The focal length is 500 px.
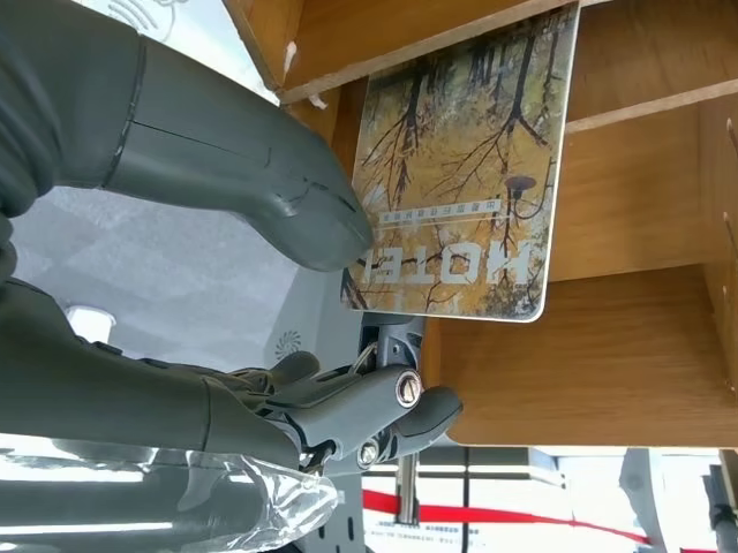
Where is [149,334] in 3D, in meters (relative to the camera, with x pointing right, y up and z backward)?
(-1.317, -0.349, -2.932)

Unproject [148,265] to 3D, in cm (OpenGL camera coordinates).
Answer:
(-98.1, 4.9, -217.6)

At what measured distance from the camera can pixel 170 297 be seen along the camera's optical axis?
2455 millimetres

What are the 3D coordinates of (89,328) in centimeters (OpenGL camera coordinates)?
(-149.2, -28.0, -259.4)

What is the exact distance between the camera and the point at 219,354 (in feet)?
10.363

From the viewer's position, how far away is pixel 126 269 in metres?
2.224

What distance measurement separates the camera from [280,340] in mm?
1359

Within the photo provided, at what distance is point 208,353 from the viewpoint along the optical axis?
3169 millimetres

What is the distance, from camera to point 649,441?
0.183 metres

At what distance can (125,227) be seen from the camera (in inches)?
75.10

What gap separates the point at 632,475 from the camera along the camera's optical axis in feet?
10.058

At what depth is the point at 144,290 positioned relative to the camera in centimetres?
240.4
